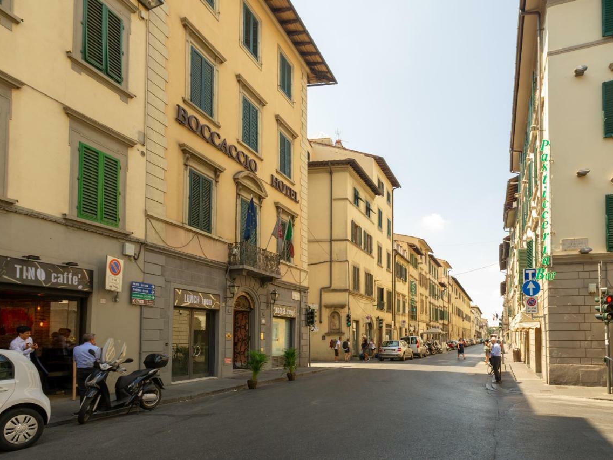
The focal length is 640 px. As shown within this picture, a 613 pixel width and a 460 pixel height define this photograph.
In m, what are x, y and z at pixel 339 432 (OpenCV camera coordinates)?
(0.53, 3.26, 10.39)

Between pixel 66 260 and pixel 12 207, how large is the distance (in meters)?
1.96

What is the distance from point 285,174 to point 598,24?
13717 mm

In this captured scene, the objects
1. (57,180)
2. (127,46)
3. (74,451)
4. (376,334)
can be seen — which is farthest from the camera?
(376,334)

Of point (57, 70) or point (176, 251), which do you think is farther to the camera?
point (176, 251)

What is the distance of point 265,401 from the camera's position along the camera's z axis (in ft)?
49.1

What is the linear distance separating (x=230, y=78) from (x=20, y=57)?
10.8 meters

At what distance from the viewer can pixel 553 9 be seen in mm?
21148

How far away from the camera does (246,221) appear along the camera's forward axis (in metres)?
22.9

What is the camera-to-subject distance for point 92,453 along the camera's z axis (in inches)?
341

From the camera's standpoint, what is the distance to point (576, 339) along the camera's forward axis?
20.1 meters

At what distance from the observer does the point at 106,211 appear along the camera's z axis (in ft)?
51.4

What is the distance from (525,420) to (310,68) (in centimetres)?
2354

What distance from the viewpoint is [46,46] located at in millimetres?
13869

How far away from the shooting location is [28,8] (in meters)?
13.4

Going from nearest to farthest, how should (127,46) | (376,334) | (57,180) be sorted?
(57,180)
(127,46)
(376,334)

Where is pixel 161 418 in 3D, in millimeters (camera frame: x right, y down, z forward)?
(-2728, 3539, 12141)

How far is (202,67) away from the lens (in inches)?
833

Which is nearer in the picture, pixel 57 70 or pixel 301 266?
pixel 57 70

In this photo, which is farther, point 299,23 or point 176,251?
point 299,23

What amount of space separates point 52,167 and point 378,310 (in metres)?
41.8

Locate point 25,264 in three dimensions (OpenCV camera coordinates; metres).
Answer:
(-5.60, 0.69, 12.93)

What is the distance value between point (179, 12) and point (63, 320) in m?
10.3
